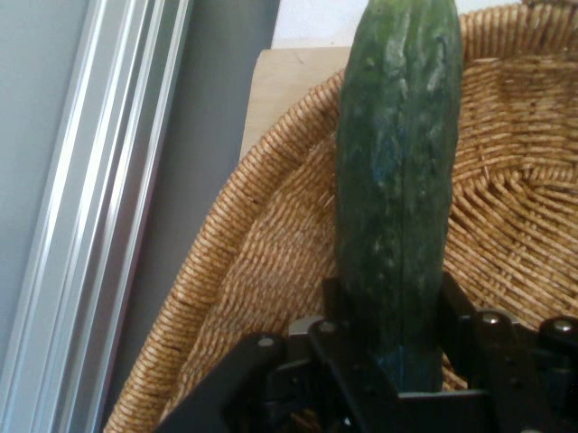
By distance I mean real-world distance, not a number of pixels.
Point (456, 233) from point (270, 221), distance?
About 8.3 centimeters.

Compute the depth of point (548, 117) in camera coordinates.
About 22.4 centimeters.

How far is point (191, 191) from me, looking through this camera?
About 50.3 centimeters.

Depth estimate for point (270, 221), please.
About 23.5 centimeters.

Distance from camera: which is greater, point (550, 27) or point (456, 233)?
Point (456, 233).

